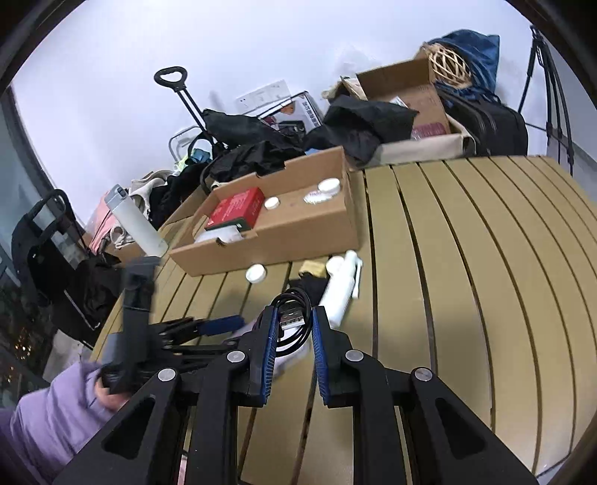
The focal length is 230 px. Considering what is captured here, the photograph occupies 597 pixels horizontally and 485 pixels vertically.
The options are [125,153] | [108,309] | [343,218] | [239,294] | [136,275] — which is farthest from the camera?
[125,153]

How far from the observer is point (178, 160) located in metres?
1.09

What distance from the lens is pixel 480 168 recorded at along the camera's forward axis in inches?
12.08

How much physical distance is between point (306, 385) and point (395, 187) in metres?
0.34

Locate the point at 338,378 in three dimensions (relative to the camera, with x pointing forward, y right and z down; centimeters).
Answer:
(7.0, 1.5, 4.4)

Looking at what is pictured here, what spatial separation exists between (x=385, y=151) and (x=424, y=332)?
39.1cm

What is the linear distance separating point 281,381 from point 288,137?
0.81 m

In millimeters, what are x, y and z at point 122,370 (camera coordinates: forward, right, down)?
(120, -131, 90)

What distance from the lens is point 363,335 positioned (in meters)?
0.21

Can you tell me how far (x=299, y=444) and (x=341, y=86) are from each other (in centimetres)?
83.3

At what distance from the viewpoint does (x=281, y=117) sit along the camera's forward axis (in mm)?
794

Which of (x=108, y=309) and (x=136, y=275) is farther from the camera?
(x=108, y=309)

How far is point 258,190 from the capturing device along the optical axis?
470 millimetres

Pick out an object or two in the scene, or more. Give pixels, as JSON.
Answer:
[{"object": "coiled USB cable", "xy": [293, 317]}]

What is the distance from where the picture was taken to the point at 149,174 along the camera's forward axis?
3.876 feet

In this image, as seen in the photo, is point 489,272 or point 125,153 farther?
point 125,153

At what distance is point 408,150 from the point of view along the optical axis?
42.2cm

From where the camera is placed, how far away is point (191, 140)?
1.00 m
